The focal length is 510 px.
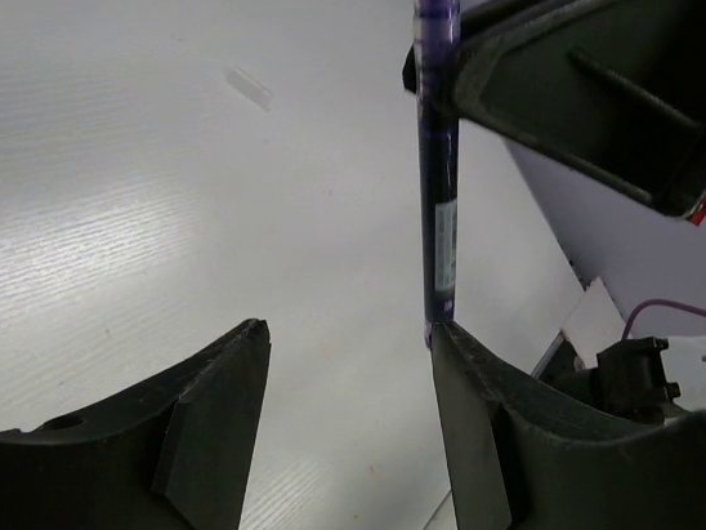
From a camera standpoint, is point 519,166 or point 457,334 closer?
point 457,334

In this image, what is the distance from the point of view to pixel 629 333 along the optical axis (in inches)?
31.23

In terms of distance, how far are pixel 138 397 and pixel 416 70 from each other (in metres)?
0.086

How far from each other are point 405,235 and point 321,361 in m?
0.182

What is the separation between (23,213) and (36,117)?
0.223 ft

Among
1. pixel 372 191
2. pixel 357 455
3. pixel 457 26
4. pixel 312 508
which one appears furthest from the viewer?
pixel 372 191

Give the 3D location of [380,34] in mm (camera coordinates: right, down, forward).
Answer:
(35, -289, 633)

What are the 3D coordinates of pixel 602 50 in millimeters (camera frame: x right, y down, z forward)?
(61, -52, 121)

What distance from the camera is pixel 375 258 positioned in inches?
19.03

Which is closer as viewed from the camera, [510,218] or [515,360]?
[515,360]

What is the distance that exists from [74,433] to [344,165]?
0.454 m

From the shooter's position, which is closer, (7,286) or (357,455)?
(7,286)

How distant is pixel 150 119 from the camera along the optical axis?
0.378 meters

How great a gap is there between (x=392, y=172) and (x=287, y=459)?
31.9 centimetres

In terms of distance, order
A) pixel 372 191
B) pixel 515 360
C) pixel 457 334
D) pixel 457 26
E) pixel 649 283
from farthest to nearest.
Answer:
pixel 649 283 → pixel 515 360 → pixel 372 191 → pixel 457 334 → pixel 457 26

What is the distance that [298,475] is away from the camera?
1.165 feet

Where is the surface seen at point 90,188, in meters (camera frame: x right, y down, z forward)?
(-0.171, -0.049, 0.332)

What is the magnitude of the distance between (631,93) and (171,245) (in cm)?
30.3

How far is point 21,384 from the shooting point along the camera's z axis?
27.2cm

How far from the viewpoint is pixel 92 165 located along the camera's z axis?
33.8cm

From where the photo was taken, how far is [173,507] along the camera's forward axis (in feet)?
0.258

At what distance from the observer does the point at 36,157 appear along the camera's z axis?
0.317 m

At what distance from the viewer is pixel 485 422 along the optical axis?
0.082 m
